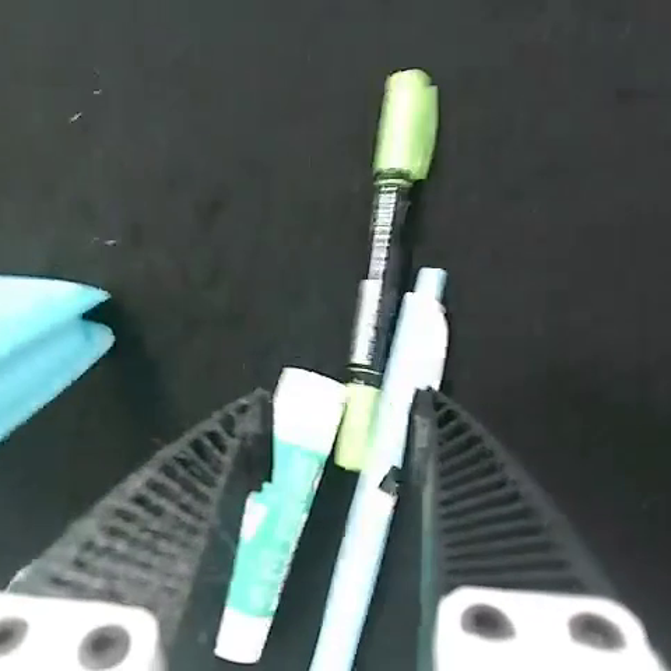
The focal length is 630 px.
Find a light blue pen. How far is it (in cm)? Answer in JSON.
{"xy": [414, 369], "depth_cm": 18.7}
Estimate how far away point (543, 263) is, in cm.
20.0
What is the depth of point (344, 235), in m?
0.212
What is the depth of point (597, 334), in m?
0.190
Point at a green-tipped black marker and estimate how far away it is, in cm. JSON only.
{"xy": [408, 122], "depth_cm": 20.5}
